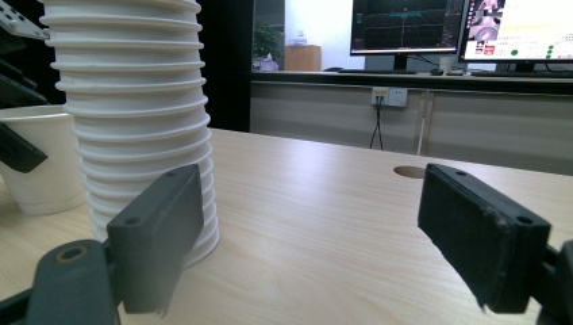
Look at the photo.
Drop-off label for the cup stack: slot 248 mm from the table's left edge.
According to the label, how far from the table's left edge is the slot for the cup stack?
248 mm
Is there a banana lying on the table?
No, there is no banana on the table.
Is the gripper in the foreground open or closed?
The gripper is open.
Check whether the distance from the camera to the tabletop seen at column 408, row 171 exceeds 9 inches. (Y/N)
Y.
Is the spot seen at column 56, row 184 less than 8 inches away from where the picture was taken? (Y/N)
N.
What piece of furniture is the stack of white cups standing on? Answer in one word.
Table
